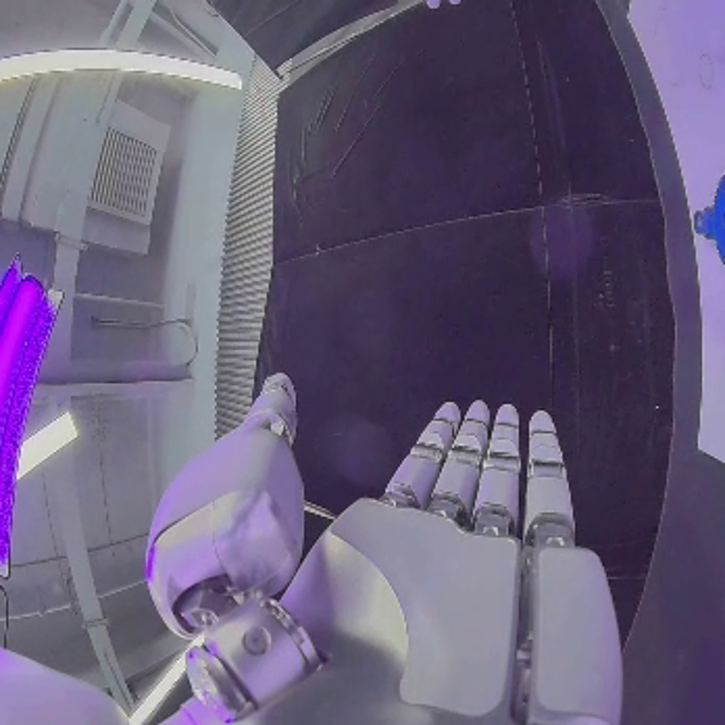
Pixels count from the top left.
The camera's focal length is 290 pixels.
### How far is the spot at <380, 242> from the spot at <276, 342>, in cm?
51.8 cm

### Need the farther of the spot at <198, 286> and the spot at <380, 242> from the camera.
the spot at <198, 286>

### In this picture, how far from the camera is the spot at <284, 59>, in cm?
98.9 cm

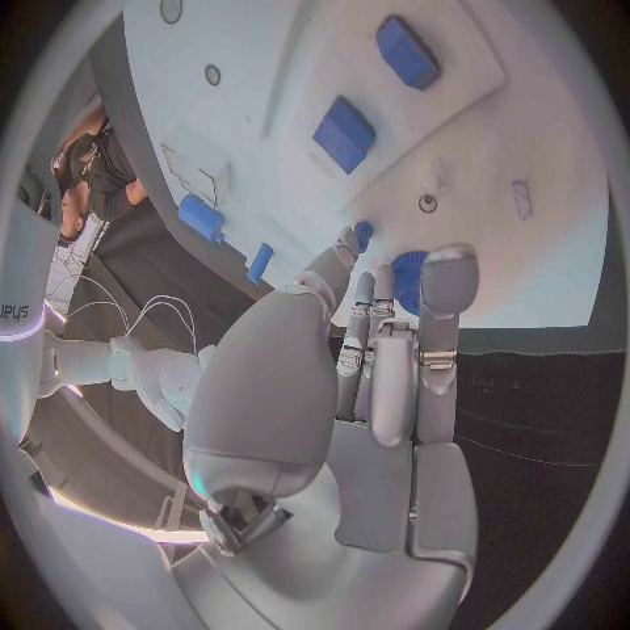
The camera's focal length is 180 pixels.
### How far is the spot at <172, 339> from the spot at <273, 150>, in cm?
134.1 cm

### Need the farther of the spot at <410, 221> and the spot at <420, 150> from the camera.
the spot at <410, 221>

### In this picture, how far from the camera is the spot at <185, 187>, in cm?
16.2 cm

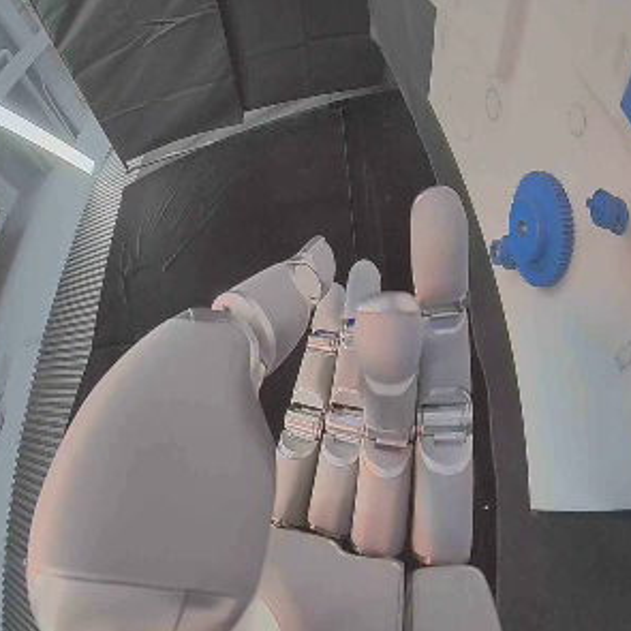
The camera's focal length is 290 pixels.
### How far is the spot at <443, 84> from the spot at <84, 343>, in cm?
124.1 cm

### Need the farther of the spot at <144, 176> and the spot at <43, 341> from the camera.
the spot at <144, 176>

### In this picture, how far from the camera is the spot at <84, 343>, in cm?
89.3 cm

